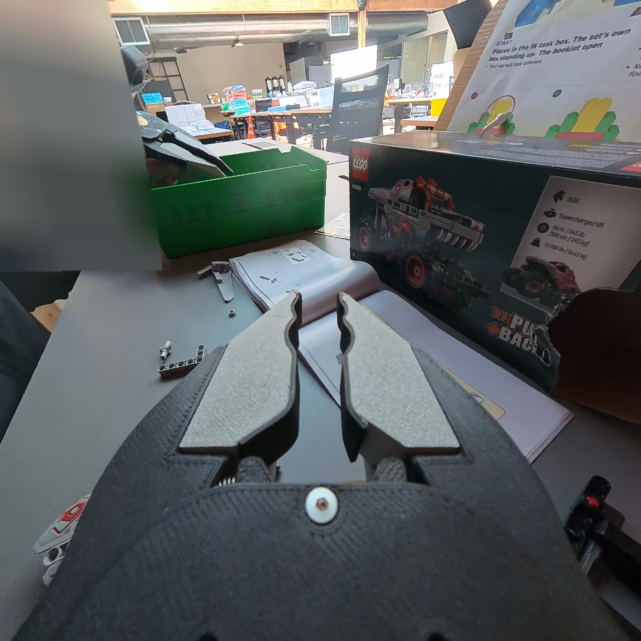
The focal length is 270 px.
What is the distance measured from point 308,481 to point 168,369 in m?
0.15

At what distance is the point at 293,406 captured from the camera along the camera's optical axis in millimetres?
75

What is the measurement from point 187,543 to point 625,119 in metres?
0.39

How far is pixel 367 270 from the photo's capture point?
0.30m

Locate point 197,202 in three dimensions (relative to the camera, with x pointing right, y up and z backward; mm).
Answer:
(-175, 167, -381)

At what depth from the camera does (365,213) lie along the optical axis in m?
0.31

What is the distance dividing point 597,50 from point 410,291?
257 mm

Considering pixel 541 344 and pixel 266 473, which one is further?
pixel 541 344

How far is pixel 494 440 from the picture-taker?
0.214ft

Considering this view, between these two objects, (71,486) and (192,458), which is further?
(71,486)

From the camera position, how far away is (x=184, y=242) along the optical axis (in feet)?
1.36

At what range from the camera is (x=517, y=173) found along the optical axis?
0.16 meters

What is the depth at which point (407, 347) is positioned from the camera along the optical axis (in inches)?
3.77

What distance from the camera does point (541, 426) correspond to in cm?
17.9

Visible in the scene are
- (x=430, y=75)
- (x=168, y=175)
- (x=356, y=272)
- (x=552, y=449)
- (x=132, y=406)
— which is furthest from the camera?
(x=430, y=75)

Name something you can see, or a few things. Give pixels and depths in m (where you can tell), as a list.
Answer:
- lego set box (485, 242): 0.197 m
- dark L-shaped beam (180, 364): 0.243 m
- open instruction booklet (433, 350)
- bin (242, 208): 0.409 m
- printed panel (62, 527): 0.142 m
- small pin (166, 348): 0.258 m

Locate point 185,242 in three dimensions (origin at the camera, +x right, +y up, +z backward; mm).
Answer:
(-209, 120, -415)

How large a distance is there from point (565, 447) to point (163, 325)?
360mm
